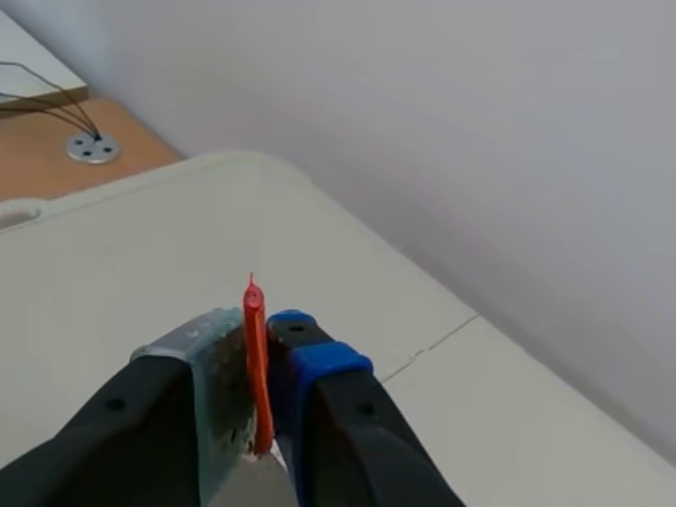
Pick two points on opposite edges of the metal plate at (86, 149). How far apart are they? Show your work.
Physical size ~ 7.0 cm
Edge pixels: (67, 147), (119, 151)
Size in pixels = sqrt((119 - 67)**2 + (151 - 147)**2) = 52 px
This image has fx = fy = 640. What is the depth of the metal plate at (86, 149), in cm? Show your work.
Depth = focal length * physical size / size in pixels = 640 * 7.0 / 52 = 86.2 cm
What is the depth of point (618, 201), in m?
0.53
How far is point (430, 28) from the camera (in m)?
0.58
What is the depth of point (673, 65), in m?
0.46
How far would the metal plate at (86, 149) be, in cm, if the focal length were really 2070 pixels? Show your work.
Depth = focal length * physical size / size in pixels = 2070 * 7.0 / 52 = 278.7 cm
